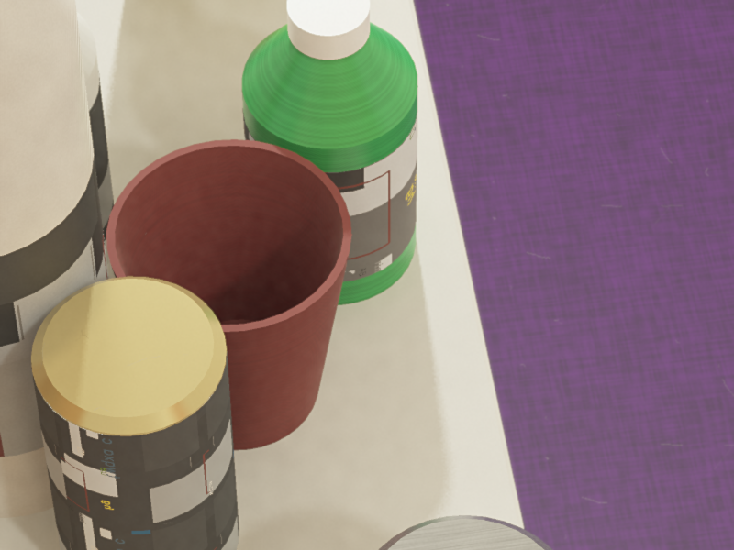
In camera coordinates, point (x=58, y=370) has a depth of 100.7cm.
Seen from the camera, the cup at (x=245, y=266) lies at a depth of 114.7cm.
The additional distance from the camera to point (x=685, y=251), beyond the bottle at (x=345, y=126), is 108.0cm.
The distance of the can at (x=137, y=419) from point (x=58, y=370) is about 3.3cm.
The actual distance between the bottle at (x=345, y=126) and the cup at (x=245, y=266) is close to 8.0cm.
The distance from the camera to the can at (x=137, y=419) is 99.6cm.
